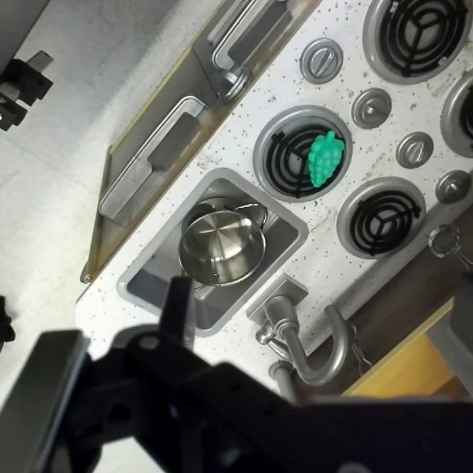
Q1. Which is narrower in reality: the shiny pot at (221, 248) or the plastic grapes at (324, 158)?
A1. plastic grapes

Q2. Where is the sink at (152, 274) relative to the black burner at (283, 160) in the image, left or right?
A2. left

Q3. The sink at (152, 274) stays where it is. Does the plastic grapes at (324, 158) need to move up or down in the image to get there?
A3. down

Q4. Given the location of the plastic grapes at (324, 158), what camera-frame translation (left/right, up/down, forward/back) would bring the black burner at (283, 160) to it? Answer in centimetres. Use signs: + is right and up and forward.
A4. 5.4, 0.3, 0.1

Q5. right or left: where does the shiny pot at (221, 248) have to go to get to the plastic grapes at (324, 158)?
A5. right

Q6. Considering only the vertical axis of the image, is the shiny pot at (221, 248) down or up from the black burner at (283, 160)?
A6. down

